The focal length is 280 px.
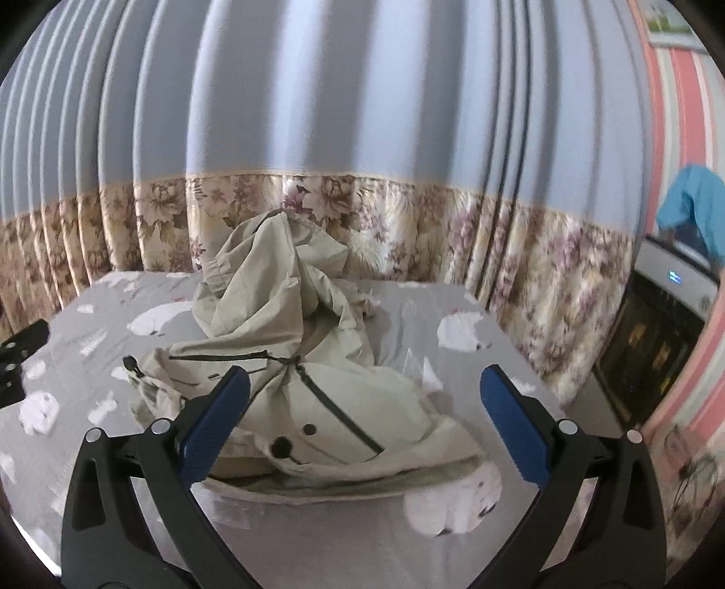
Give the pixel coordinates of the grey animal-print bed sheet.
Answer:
(317,535)

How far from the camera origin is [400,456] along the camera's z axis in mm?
216

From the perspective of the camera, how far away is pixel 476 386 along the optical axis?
0.380m

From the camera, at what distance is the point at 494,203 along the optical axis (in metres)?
0.665

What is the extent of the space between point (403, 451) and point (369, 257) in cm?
59.2

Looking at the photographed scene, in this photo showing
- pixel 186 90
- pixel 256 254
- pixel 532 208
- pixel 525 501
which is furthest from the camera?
pixel 532 208

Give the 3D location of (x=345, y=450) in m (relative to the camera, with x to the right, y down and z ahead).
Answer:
(-0.019, 0.171, 0.264)

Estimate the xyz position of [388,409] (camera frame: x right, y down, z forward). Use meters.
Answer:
(0.029, 0.134, 0.291)

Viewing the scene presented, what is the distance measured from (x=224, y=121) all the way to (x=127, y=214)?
0.427 meters

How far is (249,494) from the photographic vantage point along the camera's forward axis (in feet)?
0.627

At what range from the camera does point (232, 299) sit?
15.82 inches

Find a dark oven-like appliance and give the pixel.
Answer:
[657,345]

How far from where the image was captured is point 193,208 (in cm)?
57.9

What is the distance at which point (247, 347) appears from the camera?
14.33 inches

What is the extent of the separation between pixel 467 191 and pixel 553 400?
530 millimetres

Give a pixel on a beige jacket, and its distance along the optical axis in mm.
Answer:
(290, 363), 373 mm

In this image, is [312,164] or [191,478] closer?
[191,478]

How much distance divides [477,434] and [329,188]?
633 millimetres

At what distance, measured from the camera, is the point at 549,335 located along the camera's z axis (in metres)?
0.756

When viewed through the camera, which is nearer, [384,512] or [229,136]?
[384,512]
